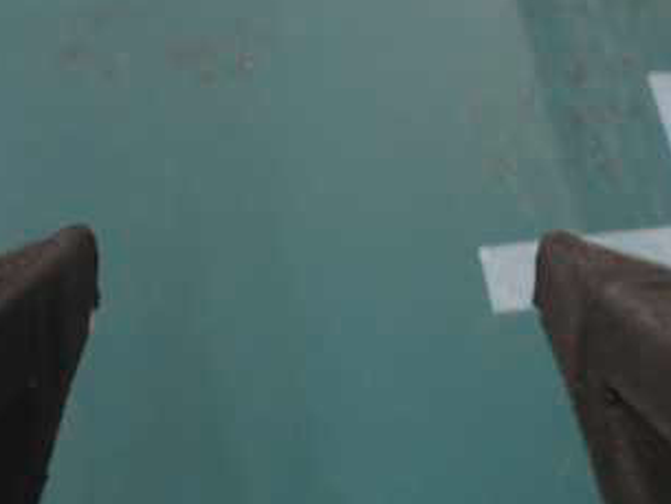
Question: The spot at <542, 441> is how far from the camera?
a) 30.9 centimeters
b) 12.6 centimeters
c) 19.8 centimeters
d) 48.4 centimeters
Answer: a

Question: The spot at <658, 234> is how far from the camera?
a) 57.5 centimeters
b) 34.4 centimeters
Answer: b

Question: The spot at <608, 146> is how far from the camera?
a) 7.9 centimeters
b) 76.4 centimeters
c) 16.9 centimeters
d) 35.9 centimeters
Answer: d

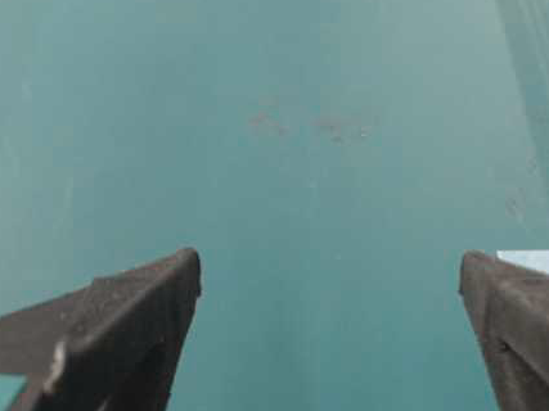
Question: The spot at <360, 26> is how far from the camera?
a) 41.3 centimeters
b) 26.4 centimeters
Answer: a

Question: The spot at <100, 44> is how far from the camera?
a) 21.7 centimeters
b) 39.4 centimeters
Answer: b

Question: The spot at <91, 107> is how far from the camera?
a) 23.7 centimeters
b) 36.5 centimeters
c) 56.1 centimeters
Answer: b

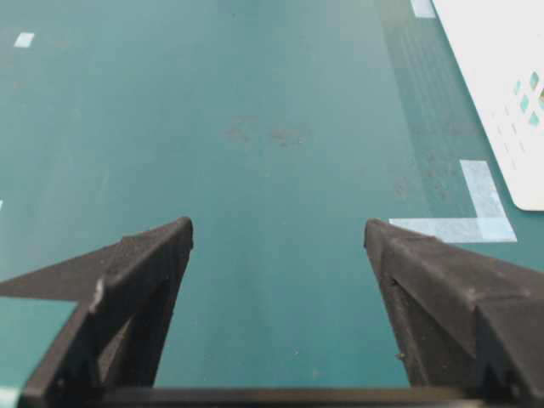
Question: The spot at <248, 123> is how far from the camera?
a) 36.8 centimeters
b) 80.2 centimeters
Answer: a

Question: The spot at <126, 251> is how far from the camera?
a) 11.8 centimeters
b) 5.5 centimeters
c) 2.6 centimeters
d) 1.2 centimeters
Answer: a

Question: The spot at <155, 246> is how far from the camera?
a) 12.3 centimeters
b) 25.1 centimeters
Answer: a

